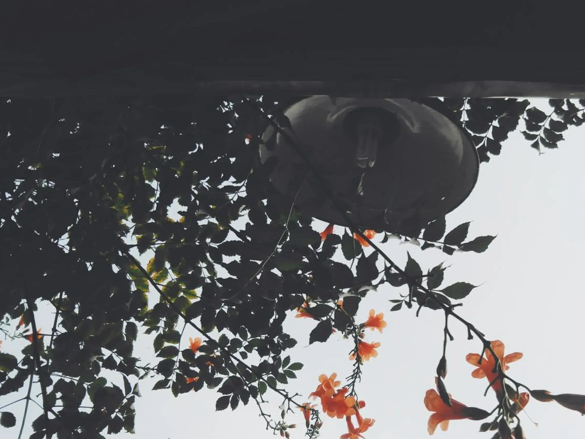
### In this picture, how far from the camera is the vine stem seen at 398,268? [cm] Tell me briefly.
Roughly 121cm.

### Need depth of the hanging pendant lamp seen at 372,161 from the camera. [cm] Tell me briefly.
That's 103cm.

### How much depth separates point 52,75 from point 137,121? [cm] Tell me briefly.
Point 137,121 is 70cm farther back.

